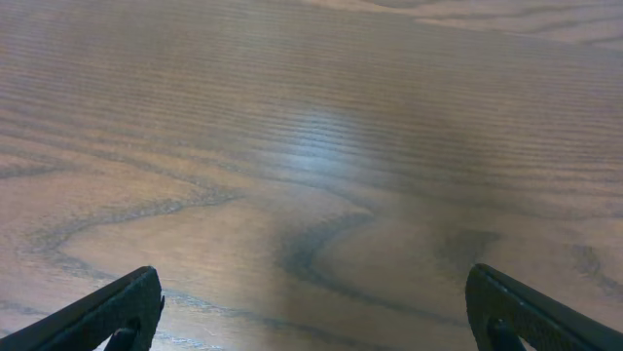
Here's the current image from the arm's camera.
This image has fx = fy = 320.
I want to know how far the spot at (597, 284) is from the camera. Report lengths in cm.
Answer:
18.2
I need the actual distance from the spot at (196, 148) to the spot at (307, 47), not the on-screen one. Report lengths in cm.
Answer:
11.8
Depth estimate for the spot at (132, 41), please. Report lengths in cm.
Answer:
24.2
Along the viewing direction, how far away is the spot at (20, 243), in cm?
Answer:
17.5
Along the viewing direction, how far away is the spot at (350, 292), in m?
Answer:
0.173
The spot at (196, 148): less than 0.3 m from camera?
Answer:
yes
